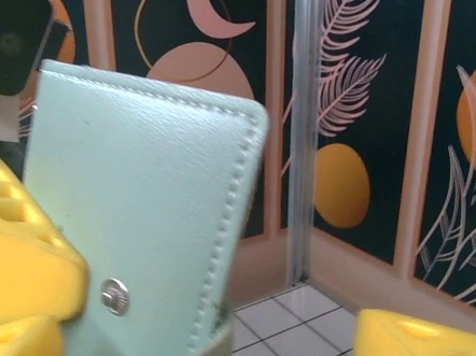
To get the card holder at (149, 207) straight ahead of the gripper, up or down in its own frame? Up
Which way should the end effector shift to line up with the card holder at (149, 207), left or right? Left
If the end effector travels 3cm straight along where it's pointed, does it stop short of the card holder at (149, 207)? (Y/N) N
